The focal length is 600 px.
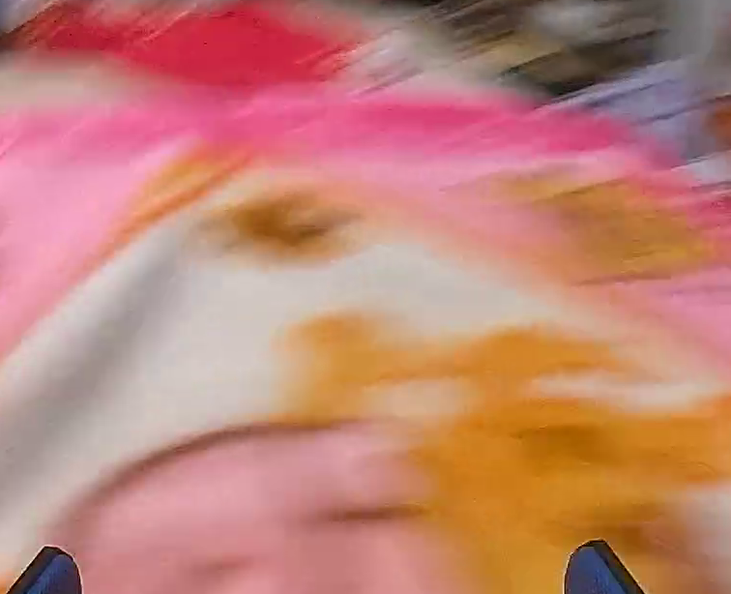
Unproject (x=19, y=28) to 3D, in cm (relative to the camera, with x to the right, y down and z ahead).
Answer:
(-50.7, -43.6, 73.6)

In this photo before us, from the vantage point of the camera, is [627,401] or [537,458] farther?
[627,401]

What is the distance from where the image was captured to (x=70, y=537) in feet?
0.541

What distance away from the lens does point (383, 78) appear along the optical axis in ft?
2.314

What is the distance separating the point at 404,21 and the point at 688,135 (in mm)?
727

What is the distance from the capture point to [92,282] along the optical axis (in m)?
0.266

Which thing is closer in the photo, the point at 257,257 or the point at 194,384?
the point at 194,384

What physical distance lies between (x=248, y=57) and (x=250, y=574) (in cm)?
66.9

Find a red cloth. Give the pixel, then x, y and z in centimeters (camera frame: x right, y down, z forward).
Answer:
(210, 41), at (-19.6, -34.7, 72.5)

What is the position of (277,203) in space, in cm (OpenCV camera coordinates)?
(-5.4, -5.9, 36.8)

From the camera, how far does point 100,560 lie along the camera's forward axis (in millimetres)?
161

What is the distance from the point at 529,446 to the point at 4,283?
25.2 centimetres

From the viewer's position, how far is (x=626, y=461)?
22.5 centimetres

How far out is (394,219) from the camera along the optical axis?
1.227 feet

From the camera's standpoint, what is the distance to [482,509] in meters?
0.197

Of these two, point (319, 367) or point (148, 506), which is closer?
point (148, 506)

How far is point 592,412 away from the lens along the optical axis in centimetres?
24.9

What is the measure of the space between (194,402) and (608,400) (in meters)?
0.183
